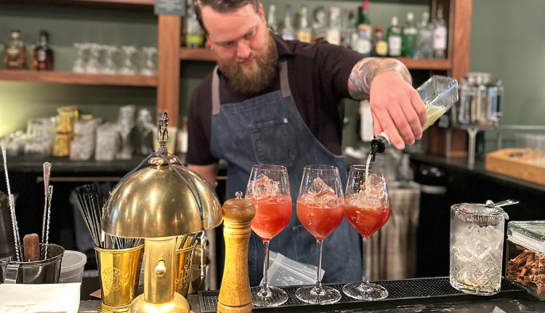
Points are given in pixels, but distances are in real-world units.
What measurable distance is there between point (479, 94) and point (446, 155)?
0.50 meters

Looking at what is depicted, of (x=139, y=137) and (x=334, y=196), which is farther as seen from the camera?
(x=139, y=137)

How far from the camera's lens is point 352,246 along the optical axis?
1801 mm

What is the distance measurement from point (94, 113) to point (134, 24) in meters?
0.68

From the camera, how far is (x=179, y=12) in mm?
3041

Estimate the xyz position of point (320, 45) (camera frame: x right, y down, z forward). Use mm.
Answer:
(182, -418, 1816)

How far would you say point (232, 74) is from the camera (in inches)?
70.9

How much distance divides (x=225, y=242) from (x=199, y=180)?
12 centimetres

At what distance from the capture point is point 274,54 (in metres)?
1.77

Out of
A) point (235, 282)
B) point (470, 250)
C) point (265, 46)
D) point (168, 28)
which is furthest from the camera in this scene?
point (168, 28)

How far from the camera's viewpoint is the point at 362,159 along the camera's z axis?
3209 mm

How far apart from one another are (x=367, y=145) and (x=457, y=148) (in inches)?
25.1

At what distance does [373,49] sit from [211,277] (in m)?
1.90

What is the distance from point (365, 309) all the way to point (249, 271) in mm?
262

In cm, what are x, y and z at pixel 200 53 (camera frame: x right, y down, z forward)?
(-46, -67, 311)

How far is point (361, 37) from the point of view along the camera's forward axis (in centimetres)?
327

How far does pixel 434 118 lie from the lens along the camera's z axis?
3.81 ft

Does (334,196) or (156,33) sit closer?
(334,196)

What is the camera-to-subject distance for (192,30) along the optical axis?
3.13 m

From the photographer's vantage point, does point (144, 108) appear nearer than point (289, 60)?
No

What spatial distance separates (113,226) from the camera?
738 mm

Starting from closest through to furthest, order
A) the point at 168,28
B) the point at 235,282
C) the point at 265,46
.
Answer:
the point at 235,282 → the point at 265,46 → the point at 168,28

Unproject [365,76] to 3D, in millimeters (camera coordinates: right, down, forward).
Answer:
(275, -237, 1418)
